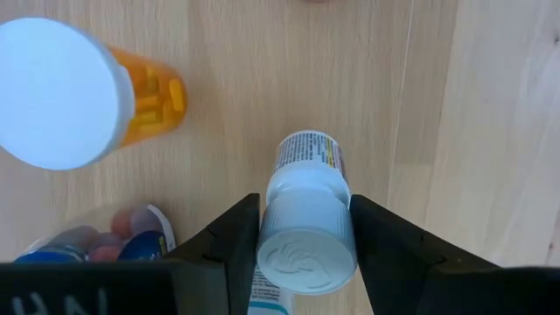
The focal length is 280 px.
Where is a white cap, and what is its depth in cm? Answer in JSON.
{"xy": [61, 96], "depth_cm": 8.7}
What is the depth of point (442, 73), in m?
0.19
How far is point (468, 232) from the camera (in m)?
0.21
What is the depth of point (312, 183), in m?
0.11
